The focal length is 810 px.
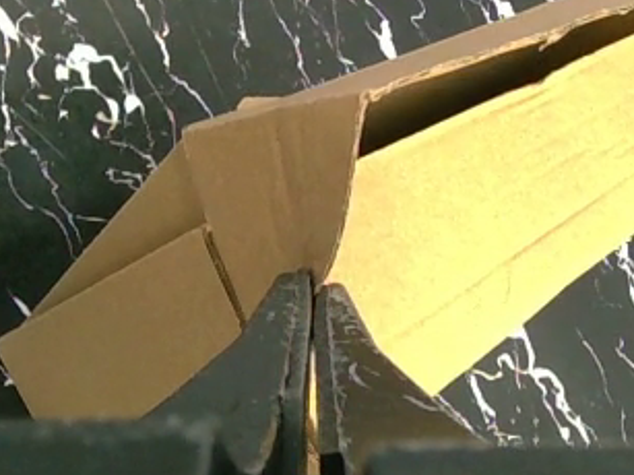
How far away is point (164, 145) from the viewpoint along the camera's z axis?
0.378 m

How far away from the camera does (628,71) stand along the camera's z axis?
0.277 m

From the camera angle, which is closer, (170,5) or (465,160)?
(465,160)

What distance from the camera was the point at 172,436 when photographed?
4.0cm

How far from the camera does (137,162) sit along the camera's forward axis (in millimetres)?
368

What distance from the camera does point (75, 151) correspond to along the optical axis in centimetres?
35.3

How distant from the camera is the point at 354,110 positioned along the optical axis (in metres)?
0.139

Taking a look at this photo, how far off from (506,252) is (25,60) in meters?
0.238

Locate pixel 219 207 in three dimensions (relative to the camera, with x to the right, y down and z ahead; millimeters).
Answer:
(-20, -6, 169)

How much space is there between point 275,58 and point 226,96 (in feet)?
0.137

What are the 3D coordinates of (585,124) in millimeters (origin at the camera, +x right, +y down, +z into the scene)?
(85, -36, 252)

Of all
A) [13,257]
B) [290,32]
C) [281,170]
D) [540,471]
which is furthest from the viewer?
[290,32]

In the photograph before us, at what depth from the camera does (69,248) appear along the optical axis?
34.1 cm

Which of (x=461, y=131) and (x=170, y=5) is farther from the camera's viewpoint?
(x=170, y=5)

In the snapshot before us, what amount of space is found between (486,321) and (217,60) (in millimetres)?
249

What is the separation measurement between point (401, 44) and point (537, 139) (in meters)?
0.268

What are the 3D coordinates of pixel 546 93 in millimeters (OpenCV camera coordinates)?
(70, -44, 242)

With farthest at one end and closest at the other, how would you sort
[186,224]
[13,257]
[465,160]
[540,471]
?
[13,257] > [465,160] > [186,224] > [540,471]

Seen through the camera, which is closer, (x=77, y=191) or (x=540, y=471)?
(x=540, y=471)

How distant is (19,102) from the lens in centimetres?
34.4

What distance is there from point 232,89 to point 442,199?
0.741ft

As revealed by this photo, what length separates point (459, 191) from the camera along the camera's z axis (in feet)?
0.687

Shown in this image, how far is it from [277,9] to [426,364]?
29.5 centimetres
